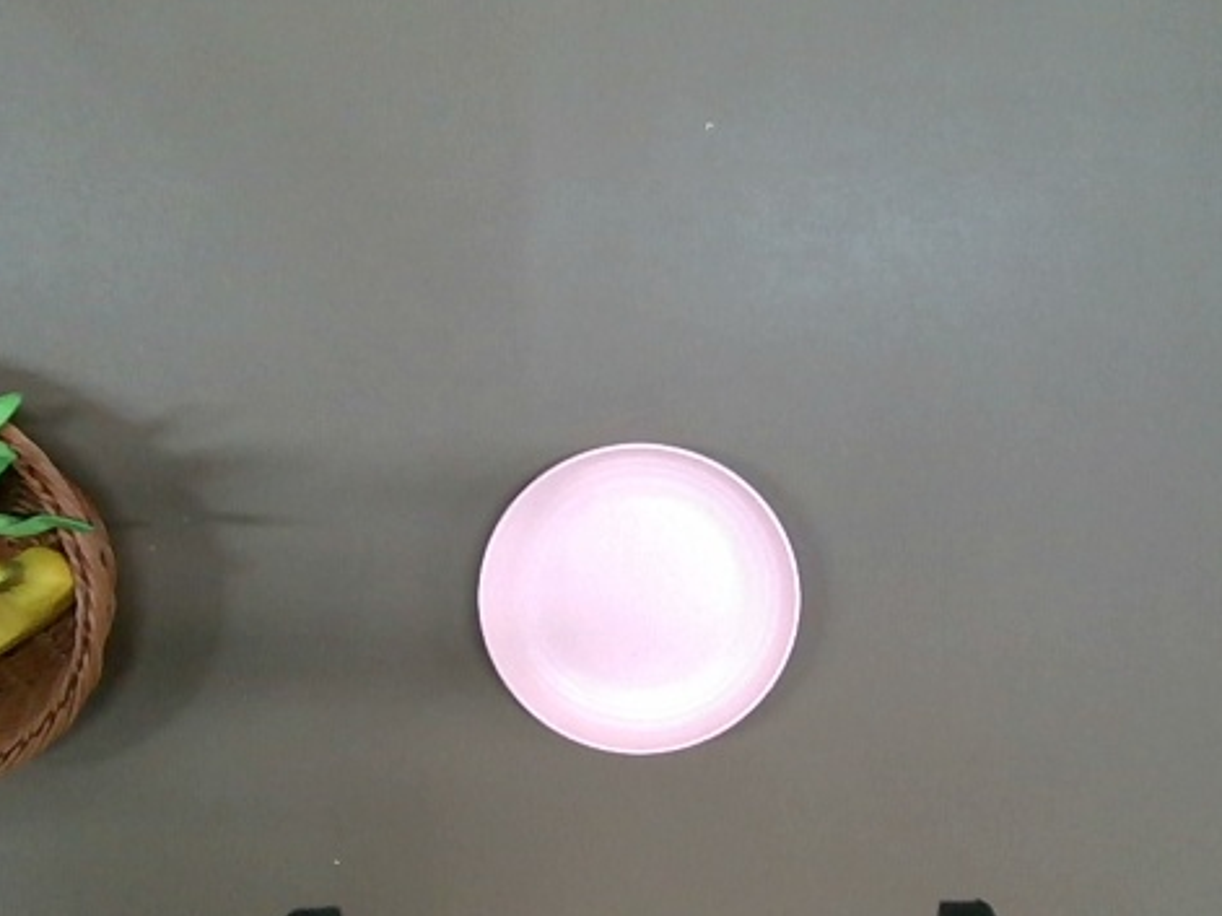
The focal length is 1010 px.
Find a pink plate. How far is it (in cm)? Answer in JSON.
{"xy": [636, 585], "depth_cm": 62.8}
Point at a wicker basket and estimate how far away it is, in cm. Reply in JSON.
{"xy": [14, 707], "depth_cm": 59.9}
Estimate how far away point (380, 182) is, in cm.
58.0
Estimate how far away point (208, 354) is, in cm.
59.7
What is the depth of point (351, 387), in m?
0.604
